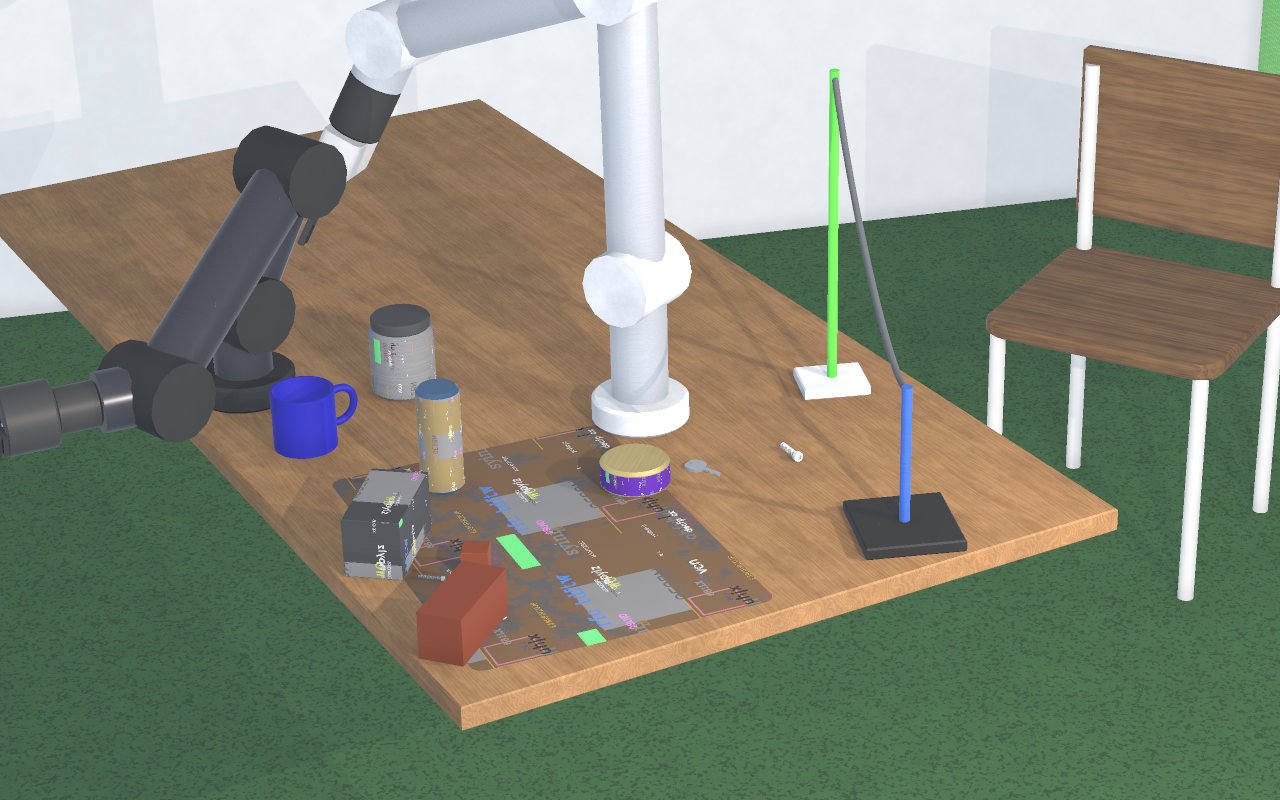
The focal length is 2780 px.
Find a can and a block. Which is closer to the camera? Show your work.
Can: at (635, 471), depth ~ 331.1 cm
Block: at (462, 613), depth ~ 296.9 cm
Compare the depths: 296.9 < 331.1
Closer: block
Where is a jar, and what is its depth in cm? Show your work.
Pixel: (400, 350)
Edges: (399, 304), (405, 401)
Apparent span = sqrt((405 - 399)**2 + (401 - 304)**2) = 97 px
Physical span ~ 12.6 cm
Distance = focal length * physical span / apparent span = 2780 * 12.6 / 97 = 361.1 cm
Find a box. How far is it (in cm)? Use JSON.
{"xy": [386, 524], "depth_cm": 312.7}
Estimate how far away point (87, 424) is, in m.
3.305
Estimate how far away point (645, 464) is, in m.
3.327
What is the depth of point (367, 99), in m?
3.624
